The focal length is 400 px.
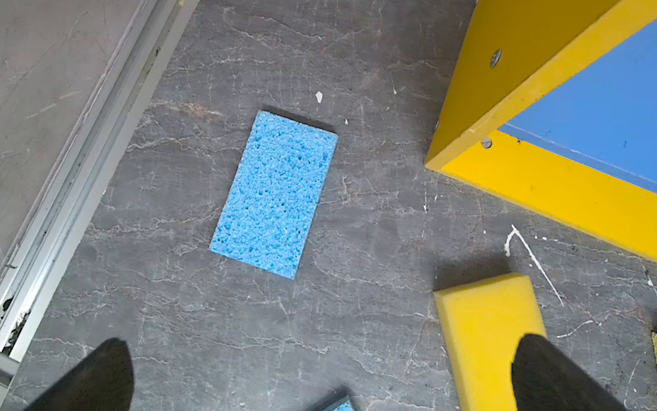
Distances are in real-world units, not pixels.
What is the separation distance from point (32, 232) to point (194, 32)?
0.810 ft

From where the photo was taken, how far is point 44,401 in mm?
78

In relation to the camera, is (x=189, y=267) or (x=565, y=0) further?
(x=189, y=267)

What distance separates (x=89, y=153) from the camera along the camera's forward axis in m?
0.397

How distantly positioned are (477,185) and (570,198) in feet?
0.253

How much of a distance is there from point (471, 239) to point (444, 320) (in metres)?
0.070

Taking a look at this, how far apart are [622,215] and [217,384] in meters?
0.358

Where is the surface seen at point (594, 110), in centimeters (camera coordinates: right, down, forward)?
(14.7, -5.0, 21.8)

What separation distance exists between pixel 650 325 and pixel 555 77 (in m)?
0.288

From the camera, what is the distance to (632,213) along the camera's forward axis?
345 mm

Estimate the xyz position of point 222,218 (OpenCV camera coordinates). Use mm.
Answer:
(-90, 7, 344)

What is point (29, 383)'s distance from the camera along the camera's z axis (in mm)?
348

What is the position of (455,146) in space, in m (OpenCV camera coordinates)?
(0.090, -0.040, 0.283)

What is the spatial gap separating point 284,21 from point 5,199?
305 millimetres

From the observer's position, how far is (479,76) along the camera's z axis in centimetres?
26.2

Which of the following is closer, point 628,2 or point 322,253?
point 628,2

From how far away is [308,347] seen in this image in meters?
0.349

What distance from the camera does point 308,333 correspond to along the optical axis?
1.147 ft

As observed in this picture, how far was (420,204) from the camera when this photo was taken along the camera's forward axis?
0.359m

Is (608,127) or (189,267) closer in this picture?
(608,127)

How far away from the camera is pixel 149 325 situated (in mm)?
351

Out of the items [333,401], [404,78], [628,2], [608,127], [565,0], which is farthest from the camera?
[404,78]

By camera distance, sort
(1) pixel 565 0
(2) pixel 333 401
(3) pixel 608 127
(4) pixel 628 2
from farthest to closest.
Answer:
(2) pixel 333 401 → (3) pixel 608 127 → (1) pixel 565 0 → (4) pixel 628 2
